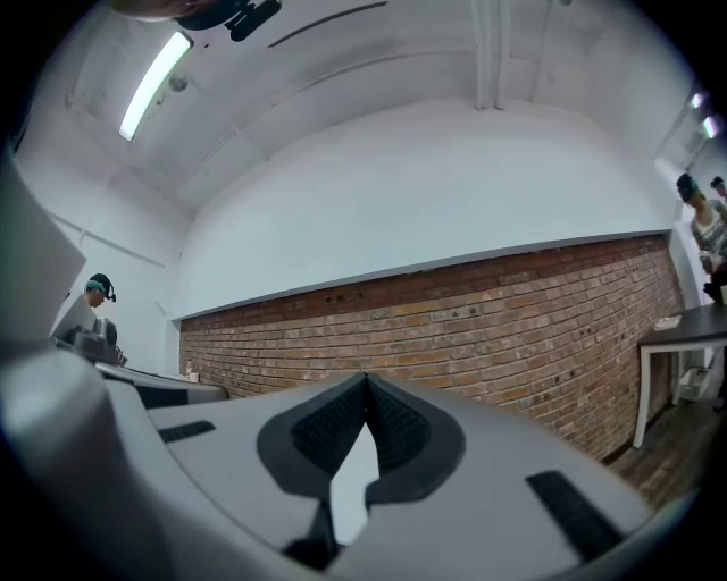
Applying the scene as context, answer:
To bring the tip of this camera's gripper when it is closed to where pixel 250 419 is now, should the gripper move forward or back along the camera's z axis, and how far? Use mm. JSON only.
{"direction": "back", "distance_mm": 63}

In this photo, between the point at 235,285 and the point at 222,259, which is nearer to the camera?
the point at 235,285

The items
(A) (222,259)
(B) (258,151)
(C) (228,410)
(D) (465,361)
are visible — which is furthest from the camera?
(B) (258,151)

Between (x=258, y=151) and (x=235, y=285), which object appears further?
(x=258, y=151)

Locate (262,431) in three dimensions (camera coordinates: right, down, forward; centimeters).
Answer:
(-3.2, 4.5, 4.0)

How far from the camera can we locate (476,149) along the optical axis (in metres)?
0.779

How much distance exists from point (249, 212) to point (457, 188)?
5.088 feet

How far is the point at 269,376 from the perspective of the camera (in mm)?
949

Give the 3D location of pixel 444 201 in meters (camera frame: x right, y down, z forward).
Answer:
(0.387, -0.430, 0.748)

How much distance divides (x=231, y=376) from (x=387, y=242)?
1507mm

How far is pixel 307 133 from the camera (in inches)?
51.44

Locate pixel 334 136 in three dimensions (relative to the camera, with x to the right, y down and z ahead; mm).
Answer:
(-279, -1345, 1209)

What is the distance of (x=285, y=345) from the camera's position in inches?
38.27

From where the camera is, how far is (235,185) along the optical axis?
156.9 cm

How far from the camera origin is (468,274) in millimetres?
771

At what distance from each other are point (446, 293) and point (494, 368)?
1.361 feet

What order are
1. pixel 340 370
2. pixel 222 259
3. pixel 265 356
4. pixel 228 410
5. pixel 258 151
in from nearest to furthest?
pixel 228 410 → pixel 340 370 → pixel 265 356 → pixel 222 259 → pixel 258 151

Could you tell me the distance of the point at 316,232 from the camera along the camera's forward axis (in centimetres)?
92.5

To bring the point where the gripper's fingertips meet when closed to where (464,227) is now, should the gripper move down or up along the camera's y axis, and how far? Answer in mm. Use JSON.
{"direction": "up", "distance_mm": 329}

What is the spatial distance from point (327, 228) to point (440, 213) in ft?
1.930

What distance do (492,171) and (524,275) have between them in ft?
1.930

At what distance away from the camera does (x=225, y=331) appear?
3.928 feet

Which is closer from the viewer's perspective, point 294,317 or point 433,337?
point 433,337

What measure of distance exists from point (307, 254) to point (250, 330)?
0.750m

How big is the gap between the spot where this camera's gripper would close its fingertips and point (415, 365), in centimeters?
73.6

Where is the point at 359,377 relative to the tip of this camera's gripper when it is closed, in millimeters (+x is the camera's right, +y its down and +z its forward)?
(3, 5, -1)

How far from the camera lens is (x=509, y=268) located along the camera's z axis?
711mm
